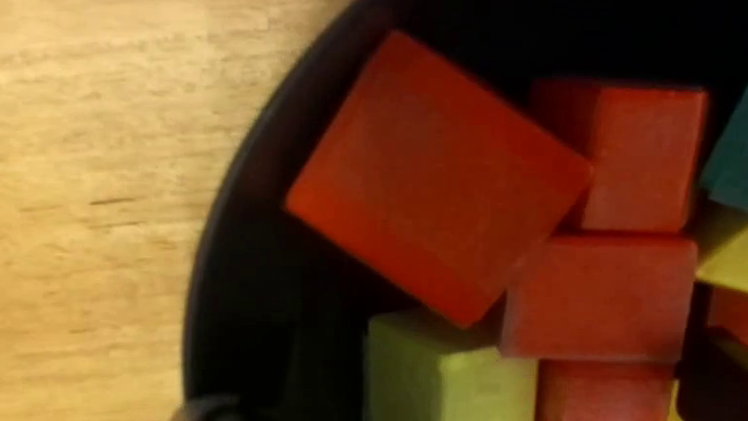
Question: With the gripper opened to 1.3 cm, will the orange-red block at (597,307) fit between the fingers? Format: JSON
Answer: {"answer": false}

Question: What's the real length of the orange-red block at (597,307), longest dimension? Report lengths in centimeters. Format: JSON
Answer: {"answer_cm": 3.8}

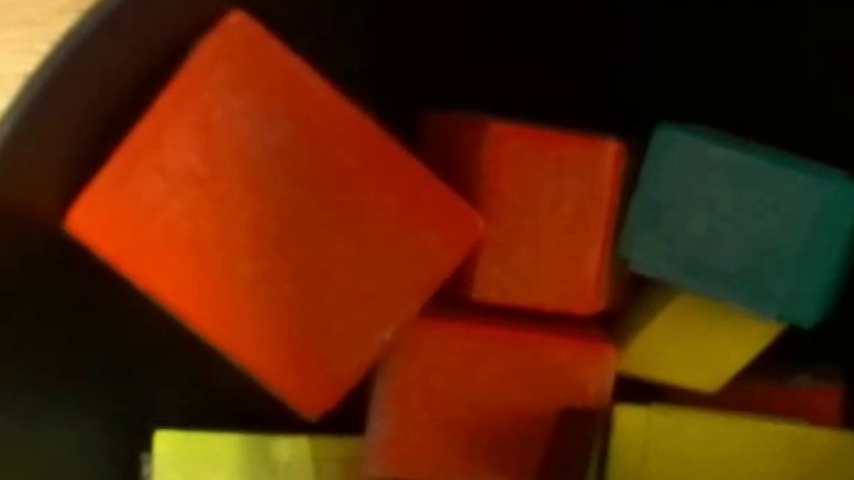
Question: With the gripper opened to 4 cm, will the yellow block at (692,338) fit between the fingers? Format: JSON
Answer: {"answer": true}

